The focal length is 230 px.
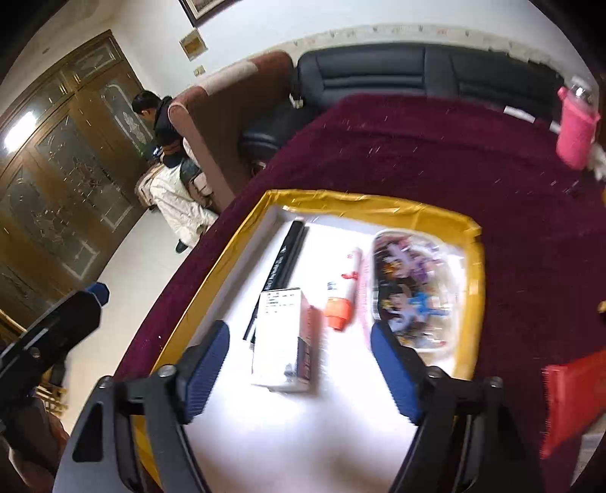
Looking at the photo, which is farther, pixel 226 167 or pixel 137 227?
pixel 137 227

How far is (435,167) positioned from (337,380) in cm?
28.4

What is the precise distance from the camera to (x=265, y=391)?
0.559ft

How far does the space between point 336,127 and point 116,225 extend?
113.88 inches

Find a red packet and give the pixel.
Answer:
[572, 397]

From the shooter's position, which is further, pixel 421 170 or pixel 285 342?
pixel 421 170

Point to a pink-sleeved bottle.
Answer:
(575, 124)

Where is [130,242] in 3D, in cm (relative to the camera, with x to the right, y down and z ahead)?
(-192.5, -21.5, 212.8)

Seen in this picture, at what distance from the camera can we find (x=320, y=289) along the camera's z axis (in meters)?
0.208

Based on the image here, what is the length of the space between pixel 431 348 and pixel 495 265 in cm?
11.9

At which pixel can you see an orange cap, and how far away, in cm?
(339, 313), 17.7 cm

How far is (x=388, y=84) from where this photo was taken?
3.090 feet

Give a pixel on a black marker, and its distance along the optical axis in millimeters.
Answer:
(282, 262), 225 millimeters

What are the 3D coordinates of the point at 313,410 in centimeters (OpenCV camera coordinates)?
(1.1, 11.3, 15.2)

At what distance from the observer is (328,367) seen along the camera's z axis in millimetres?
168

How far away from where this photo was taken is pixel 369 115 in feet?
1.283

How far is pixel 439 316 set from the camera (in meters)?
0.138

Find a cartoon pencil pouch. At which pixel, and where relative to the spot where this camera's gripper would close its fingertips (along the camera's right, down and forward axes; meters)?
(413, 288), offset (0.080, -0.017, 0.022)

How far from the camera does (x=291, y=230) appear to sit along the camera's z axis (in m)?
0.246

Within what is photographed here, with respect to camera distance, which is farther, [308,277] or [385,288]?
[308,277]

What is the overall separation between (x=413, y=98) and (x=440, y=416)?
1.969 feet

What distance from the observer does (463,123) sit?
0.299 metres
